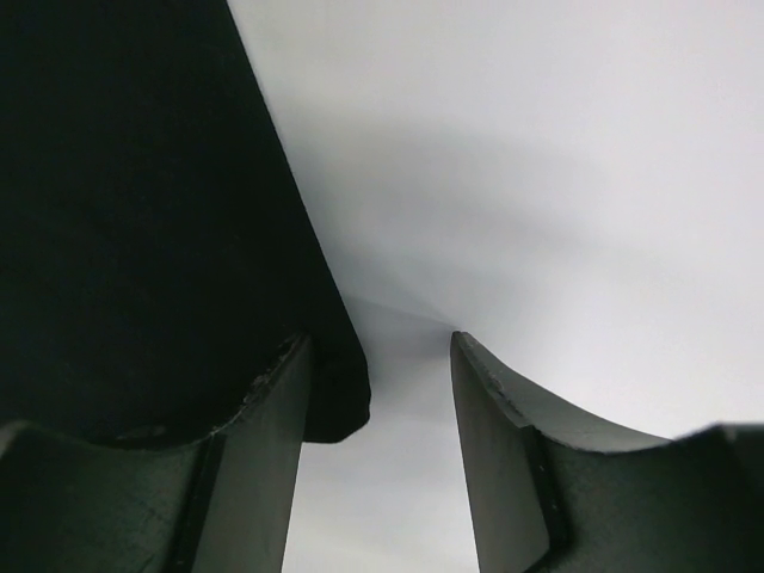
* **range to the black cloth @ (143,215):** 14 centimeters.
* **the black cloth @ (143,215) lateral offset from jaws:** Left by 7 centimeters.
